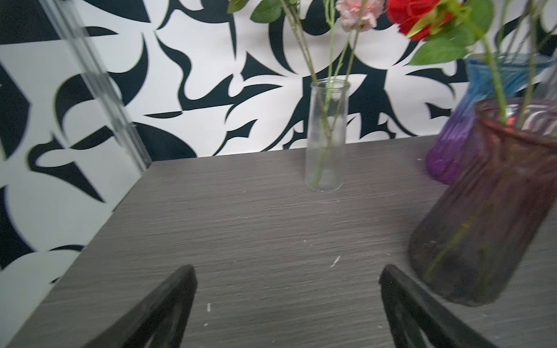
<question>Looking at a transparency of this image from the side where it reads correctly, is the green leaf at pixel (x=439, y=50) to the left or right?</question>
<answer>right</answer>
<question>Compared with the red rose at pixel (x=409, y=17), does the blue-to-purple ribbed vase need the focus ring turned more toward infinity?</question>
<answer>yes</answer>
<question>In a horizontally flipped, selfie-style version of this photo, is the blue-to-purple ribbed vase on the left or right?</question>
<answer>left</answer>
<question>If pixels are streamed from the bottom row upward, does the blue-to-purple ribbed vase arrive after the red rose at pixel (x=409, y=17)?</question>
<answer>no</answer>
